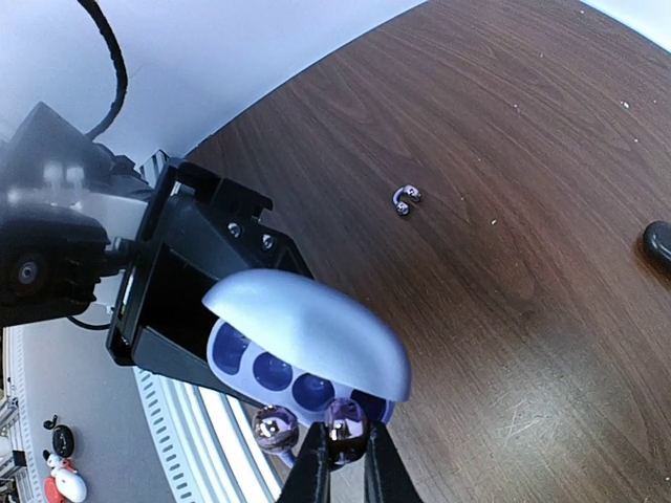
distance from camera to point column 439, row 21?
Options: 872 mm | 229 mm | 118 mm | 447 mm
447 mm
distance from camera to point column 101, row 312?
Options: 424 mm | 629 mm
424 mm
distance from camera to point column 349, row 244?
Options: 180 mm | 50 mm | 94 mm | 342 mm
342 mm
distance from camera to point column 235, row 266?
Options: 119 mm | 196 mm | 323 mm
119 mm
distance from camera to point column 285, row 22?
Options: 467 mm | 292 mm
467 mm
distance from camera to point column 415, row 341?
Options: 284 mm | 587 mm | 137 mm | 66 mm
284 mm
